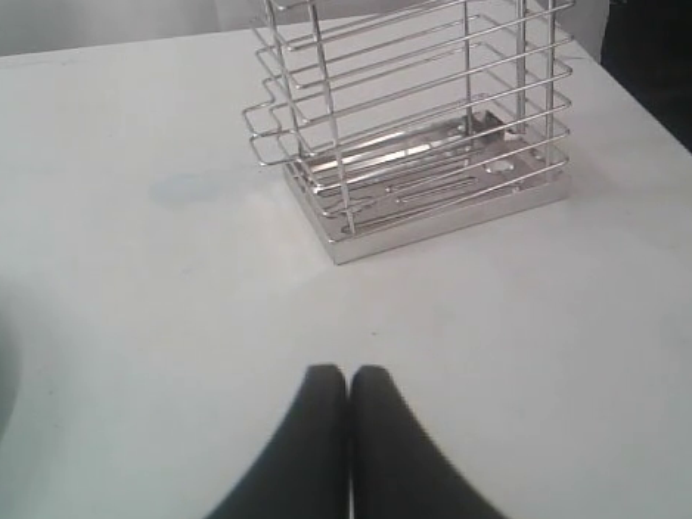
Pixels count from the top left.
Has point x=515, y=456 got more than 30 in of space between it and the camera?

no

Estimate the true distance between point x=515, y=456 and point x=145, y=451.

6.4 in

Estimate depth: point x=570, y=463.

12.4 in

I want to know how far point x=586, y=325 is from point x=570, y=463.

3.4 in

Between point x=542, y=419 and point x=431, y=276, which is further from where the shot was taken?

point x=431, y=276

How far away from the viewer does point x=145, y=451 sit?

13.0 in

Say the depth of point x=19, y=435.

13.4 in

